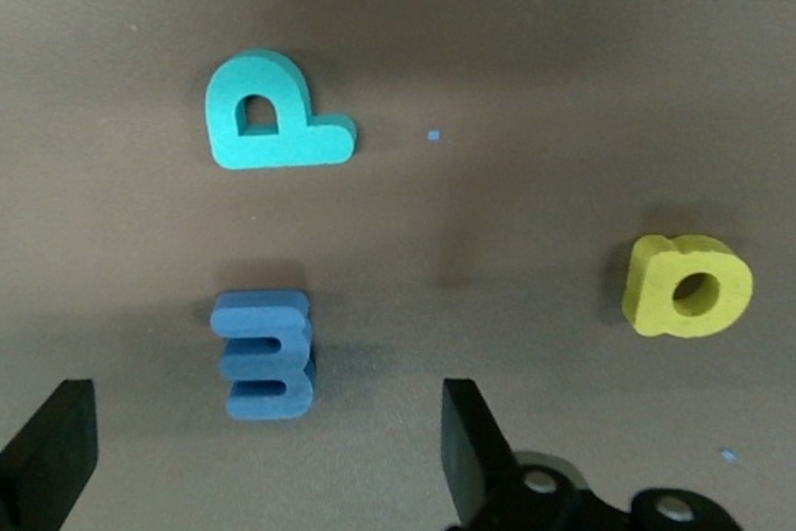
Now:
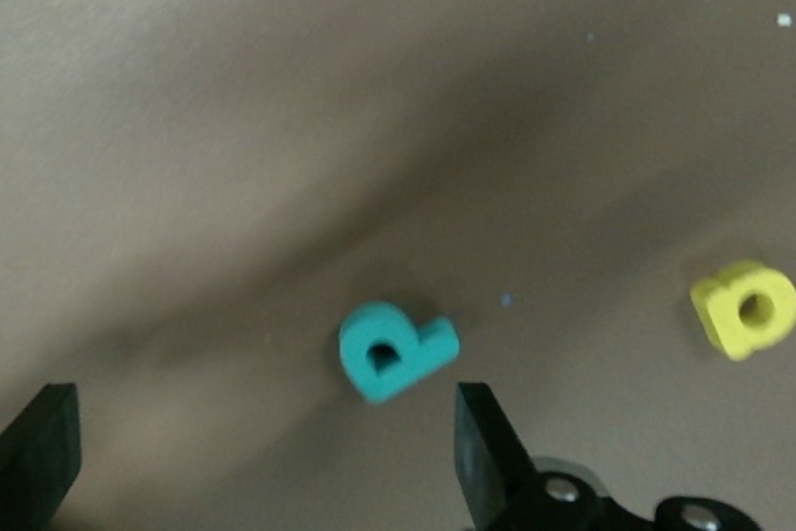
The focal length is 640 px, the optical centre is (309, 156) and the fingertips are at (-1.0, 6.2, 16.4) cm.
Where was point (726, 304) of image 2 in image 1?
[670, 271]
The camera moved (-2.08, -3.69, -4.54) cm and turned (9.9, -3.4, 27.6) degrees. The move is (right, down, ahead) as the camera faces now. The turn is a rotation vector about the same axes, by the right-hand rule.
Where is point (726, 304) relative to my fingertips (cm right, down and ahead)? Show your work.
In image 1: (670, 271)
Lens distortion: small
With the camera's turn undone = (670, 271) rotated by (-9.9, 3.4, -27.6) degrees = (770, 187)
Disparity in y = 187 - 304 = -117 px
Pixels from centre = 187 - 156 = 31 px
Depth = (focal length * move down - pixels from centre * move ahead) / disparity = (640 * (-3.69) - 31 * (-4.54)) / (-117) = (-2361.6 - (-140.74)) / (-117) = -2220.86 / (-117) = 19.0 cm
Right of the camera ~ 12.5 cm
Down from the camera ~ 4.5 cm
From the fingertips = (right, down, depth) - fingertips = (12.5, 4.5, 19.0) - (-1.0, 6.2, 16.4) = (13.5, -1.7, 2.6) cm
Between the fingers? no
